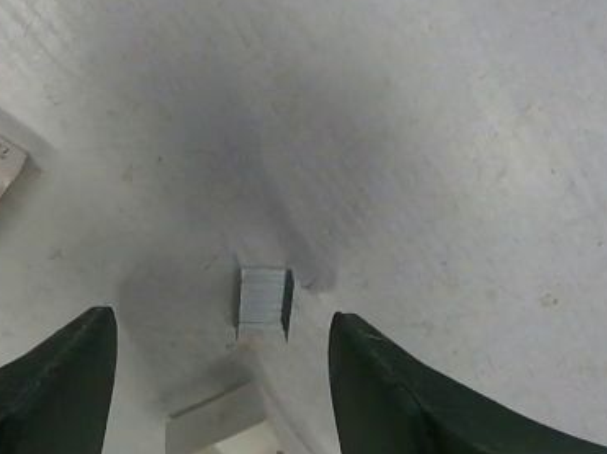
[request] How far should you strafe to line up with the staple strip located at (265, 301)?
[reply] It comes to 1cm right.
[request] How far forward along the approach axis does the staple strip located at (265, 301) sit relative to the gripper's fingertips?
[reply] 1cm.
